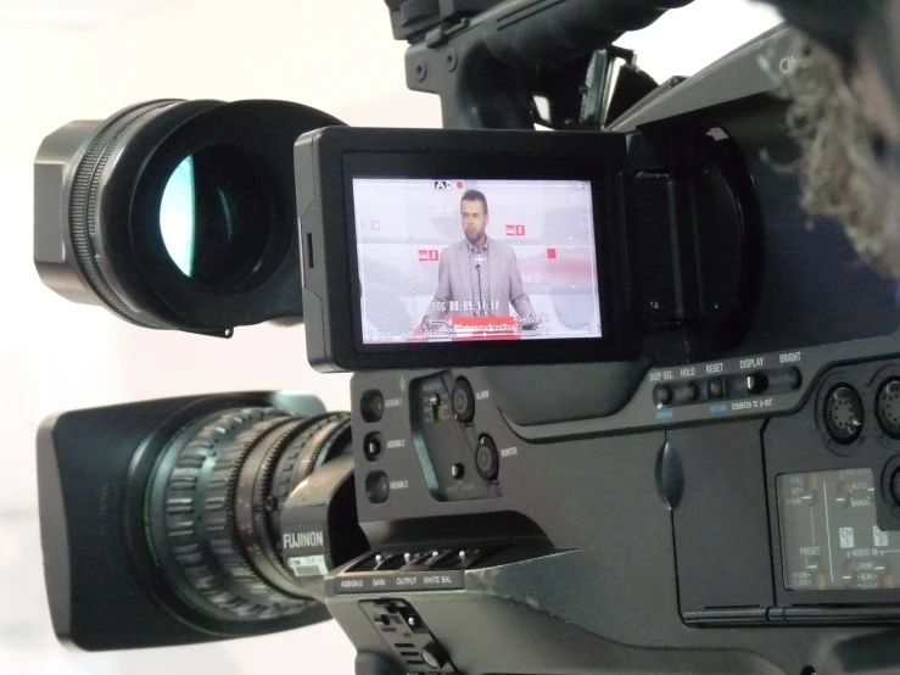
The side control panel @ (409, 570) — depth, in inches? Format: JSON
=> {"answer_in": 26.5}
